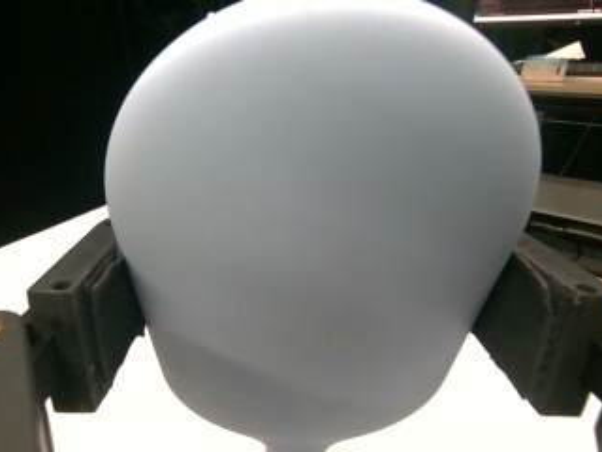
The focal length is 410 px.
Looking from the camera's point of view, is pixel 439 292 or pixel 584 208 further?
pixel 584 208

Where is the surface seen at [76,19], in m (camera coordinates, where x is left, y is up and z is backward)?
(0.644, 0.591, -1.116)

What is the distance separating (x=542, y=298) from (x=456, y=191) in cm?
2.7

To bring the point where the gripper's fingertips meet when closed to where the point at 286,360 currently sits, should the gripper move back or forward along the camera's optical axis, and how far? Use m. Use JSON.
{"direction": "back", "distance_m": 0.032}

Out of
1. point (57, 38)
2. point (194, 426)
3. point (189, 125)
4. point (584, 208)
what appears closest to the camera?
point (189, 125)

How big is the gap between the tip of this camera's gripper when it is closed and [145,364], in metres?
0.256

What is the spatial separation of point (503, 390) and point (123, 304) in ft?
0.971

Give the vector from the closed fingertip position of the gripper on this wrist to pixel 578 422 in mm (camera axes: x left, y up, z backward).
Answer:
(-177, -119, -162)

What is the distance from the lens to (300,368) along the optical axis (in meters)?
0.082

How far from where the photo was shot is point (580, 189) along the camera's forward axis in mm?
1495

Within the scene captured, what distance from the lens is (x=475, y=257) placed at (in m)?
0.075

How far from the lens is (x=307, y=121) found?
6.2 centimetres

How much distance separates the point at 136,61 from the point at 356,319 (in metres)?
1.489

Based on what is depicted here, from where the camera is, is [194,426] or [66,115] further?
[66,115]

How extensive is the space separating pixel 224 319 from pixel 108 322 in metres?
0.022

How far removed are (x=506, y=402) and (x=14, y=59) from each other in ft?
4.131

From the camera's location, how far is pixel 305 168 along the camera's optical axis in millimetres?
65

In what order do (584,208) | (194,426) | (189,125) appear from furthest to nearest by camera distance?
1. (584,208)
2. (194,426)
3. (189,125)

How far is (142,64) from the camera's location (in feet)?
4.438

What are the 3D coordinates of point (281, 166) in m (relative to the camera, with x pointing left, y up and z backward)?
(0.003, 0.009, -0.064)

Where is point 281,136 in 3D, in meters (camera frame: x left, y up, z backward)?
(0.003, 0.014, -0.063)

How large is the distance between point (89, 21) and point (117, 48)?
118 mm

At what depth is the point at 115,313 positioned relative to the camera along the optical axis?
0.254ft

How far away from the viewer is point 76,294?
66 millimetres

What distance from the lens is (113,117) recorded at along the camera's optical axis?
131.0cm

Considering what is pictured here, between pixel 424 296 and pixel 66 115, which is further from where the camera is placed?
pixel 66 115

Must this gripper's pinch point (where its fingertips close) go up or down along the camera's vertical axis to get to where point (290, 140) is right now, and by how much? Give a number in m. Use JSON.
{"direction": "up", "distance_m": 0.020}
